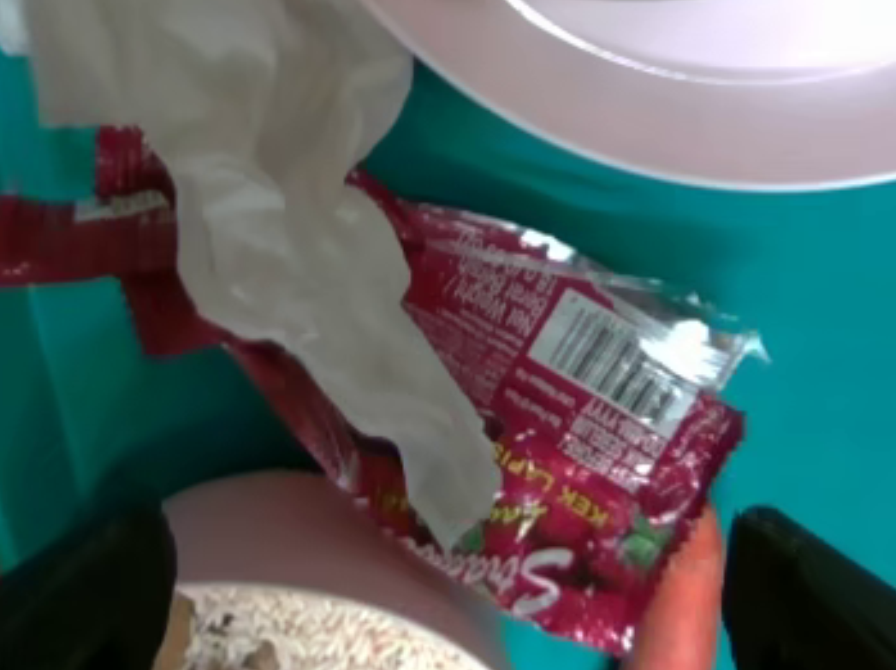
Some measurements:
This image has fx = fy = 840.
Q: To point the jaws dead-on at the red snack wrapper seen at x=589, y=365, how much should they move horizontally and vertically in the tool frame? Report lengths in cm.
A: 2.8 centimeters to the right; 2.2 centimeters down
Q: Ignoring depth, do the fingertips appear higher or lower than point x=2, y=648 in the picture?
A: higher
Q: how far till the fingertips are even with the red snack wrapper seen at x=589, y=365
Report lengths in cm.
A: 6.7 centimeters
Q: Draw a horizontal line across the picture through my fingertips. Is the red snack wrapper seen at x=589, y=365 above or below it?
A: above
